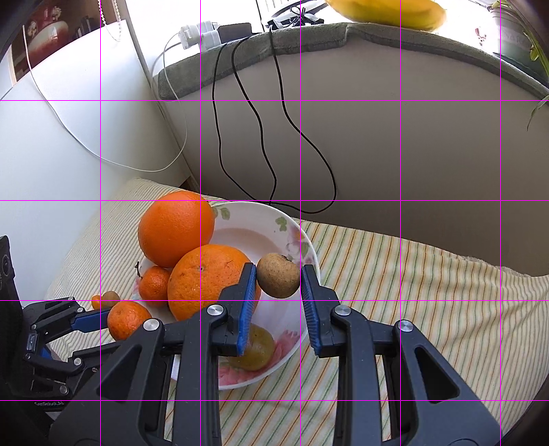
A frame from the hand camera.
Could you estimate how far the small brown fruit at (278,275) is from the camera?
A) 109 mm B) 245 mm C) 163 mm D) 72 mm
A
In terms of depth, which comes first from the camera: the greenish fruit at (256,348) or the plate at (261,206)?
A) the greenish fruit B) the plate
A
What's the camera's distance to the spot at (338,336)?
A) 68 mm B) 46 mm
A
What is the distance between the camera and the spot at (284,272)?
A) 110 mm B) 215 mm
A
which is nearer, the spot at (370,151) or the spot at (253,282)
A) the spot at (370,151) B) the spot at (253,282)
B
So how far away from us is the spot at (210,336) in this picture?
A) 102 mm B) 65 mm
B
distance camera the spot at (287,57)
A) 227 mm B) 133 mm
A
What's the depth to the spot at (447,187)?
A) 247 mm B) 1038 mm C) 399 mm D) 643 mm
A
